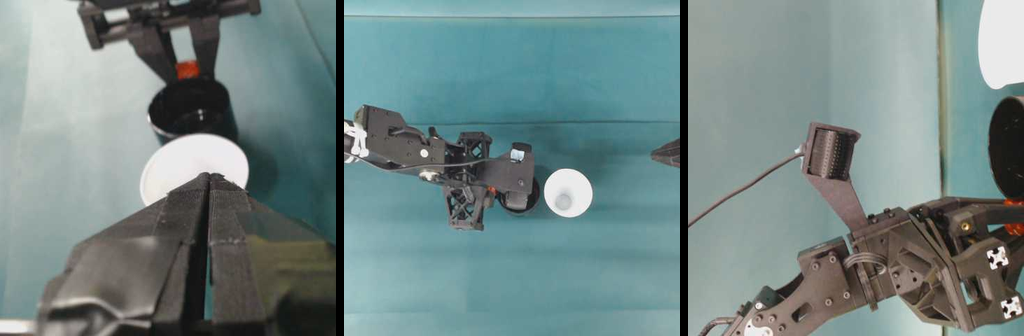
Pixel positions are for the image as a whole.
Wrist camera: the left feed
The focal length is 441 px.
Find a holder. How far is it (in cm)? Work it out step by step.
Pixel: (192, 113)
Endpoints: (149, 105), (231, 109)
Size in the image = sqrt((231 - 149)**2 + (109 - 105)**2) = 82 px
Real size ~ 7.3 cm
Depth = focal length * real size / size in the image = 441 * 7.3 / 82 = 39.3 cm
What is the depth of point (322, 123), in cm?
42.0
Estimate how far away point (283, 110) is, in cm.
43.6
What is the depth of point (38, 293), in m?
0.363
